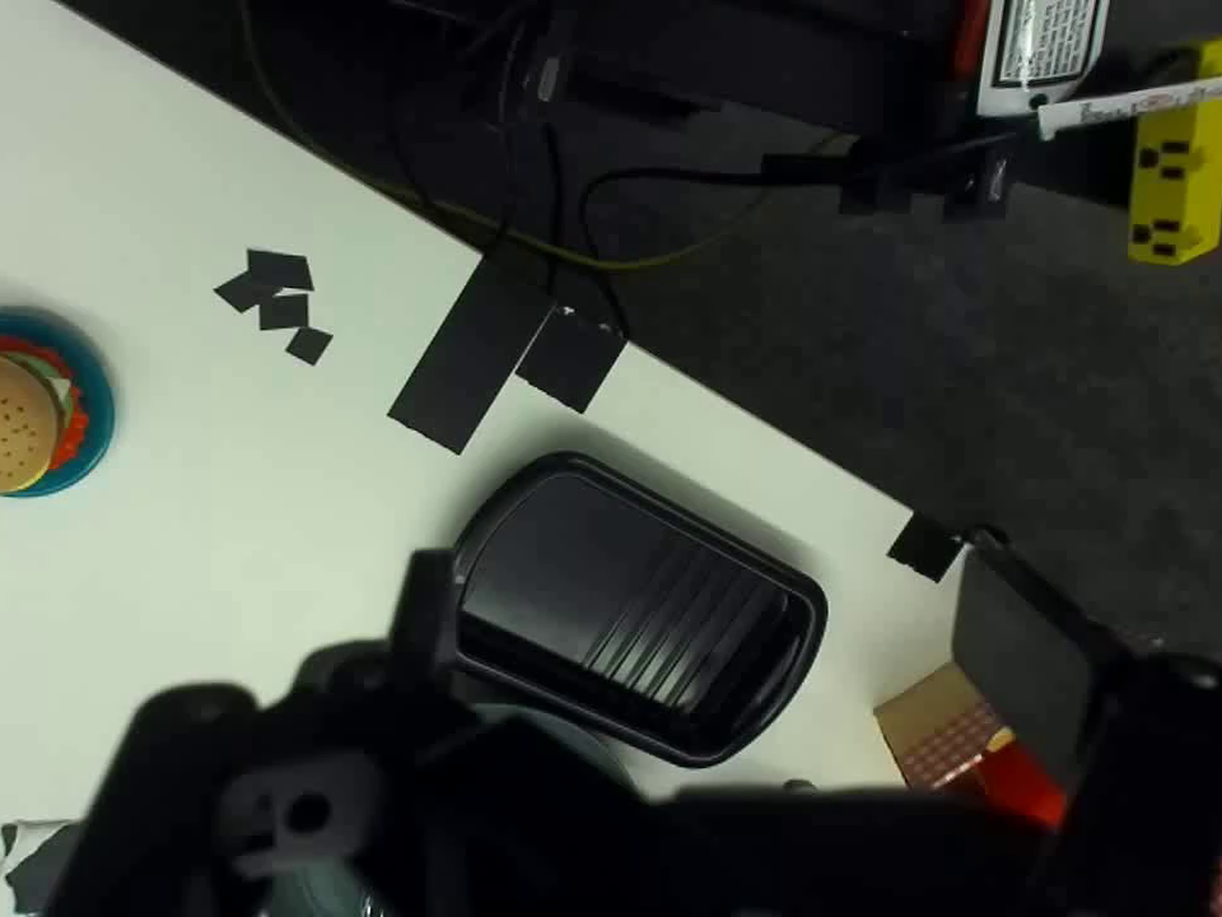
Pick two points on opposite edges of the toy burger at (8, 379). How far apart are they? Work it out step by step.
Physical span ≈ 9.8 cm
Edge pixels: (8, 312), (8, 496)
Span in the image = 496 - 312 = 184 px
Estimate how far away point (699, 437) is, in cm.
57.8
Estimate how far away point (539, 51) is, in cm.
44.5
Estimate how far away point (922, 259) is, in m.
1.368
